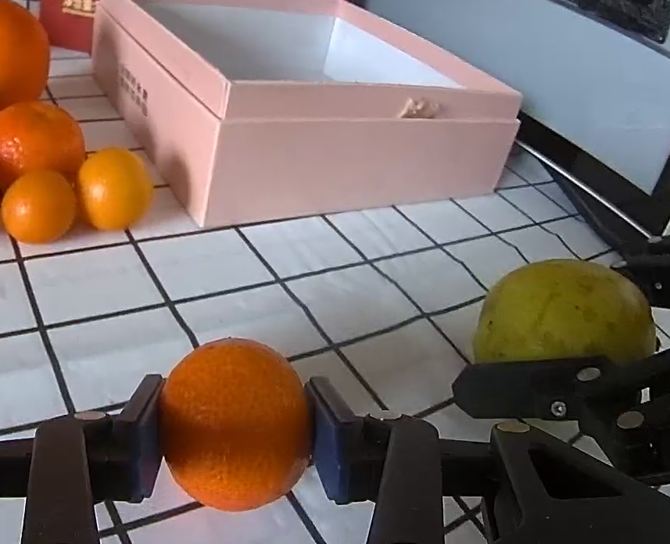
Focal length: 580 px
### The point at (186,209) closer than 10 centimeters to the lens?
No.

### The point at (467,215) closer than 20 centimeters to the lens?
No.

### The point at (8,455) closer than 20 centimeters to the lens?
Yes.

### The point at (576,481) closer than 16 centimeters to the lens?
Yes.

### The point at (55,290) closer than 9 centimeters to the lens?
No.

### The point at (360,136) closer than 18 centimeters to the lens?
No.

